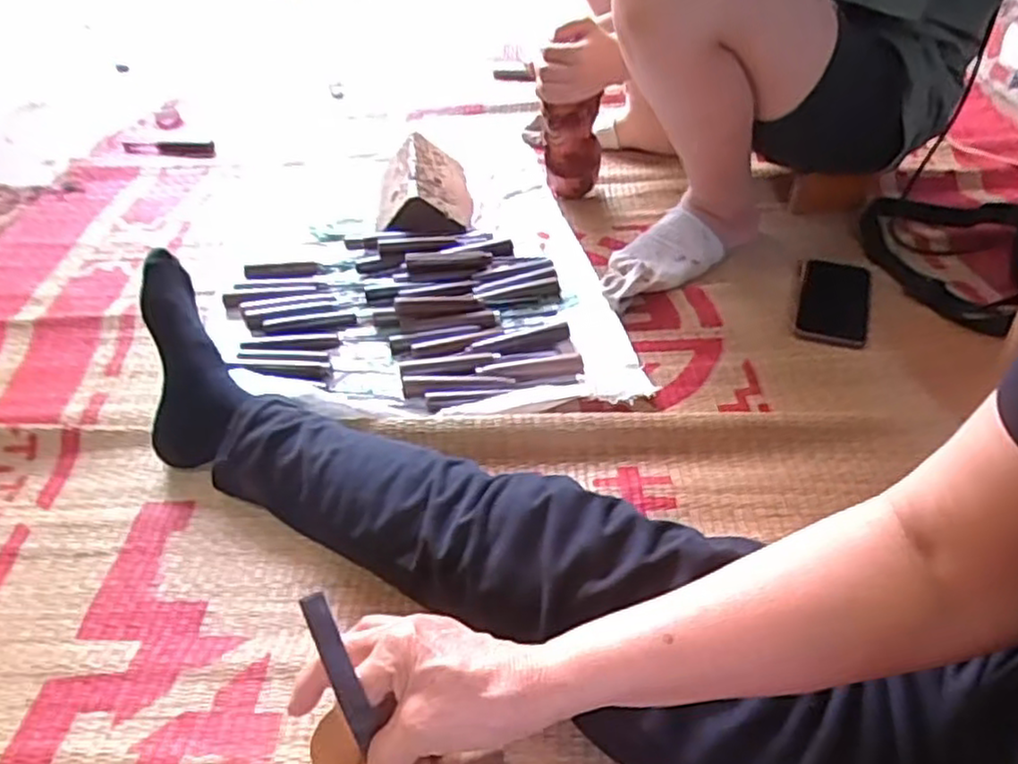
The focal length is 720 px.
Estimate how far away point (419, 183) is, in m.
1.017
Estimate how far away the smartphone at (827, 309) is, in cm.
85.2
